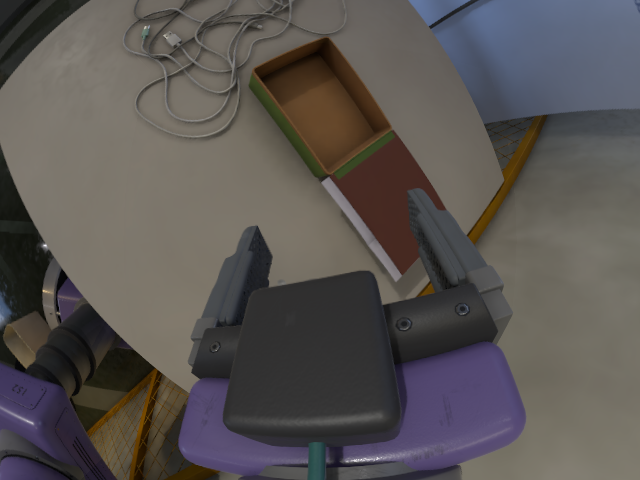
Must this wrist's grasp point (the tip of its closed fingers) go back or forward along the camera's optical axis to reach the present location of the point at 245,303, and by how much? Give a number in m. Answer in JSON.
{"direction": "back", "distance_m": 0.040}

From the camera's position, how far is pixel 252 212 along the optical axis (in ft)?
1.02

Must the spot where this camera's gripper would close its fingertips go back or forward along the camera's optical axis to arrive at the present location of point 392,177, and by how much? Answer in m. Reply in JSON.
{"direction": "forward", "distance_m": 0.157}

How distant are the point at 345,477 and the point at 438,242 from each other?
0.09 metres

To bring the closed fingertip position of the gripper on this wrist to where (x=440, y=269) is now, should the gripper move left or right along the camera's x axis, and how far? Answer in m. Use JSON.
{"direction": "right", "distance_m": 0.045}

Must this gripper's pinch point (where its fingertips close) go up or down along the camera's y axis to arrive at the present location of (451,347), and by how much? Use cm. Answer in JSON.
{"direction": "down", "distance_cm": 3.7}

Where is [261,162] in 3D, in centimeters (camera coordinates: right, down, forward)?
(-7.5, -9.9, 30.5)

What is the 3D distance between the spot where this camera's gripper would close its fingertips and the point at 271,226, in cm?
18.0

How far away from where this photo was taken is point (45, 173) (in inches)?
7.32

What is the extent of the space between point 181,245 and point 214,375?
0.857 ft

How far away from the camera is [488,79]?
1.949 feet

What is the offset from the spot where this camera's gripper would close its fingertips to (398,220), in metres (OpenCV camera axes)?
(0.094, -0.016, 0.160)

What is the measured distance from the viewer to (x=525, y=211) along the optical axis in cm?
43.7

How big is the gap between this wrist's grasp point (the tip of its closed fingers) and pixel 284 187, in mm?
182

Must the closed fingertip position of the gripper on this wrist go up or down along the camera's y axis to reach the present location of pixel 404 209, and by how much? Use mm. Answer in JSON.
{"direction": "up", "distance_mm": 32}

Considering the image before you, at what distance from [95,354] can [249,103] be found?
0.69 metres

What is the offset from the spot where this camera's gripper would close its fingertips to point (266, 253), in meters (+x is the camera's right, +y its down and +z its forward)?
(-0.044, 0.018, 0.003)

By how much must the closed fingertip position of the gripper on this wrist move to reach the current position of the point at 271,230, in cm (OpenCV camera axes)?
(-7.3, -0.3, 16.5)

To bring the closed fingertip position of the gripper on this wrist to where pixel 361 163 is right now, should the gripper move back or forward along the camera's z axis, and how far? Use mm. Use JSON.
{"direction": "forward", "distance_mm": 145}

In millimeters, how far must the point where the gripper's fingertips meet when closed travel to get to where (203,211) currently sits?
203
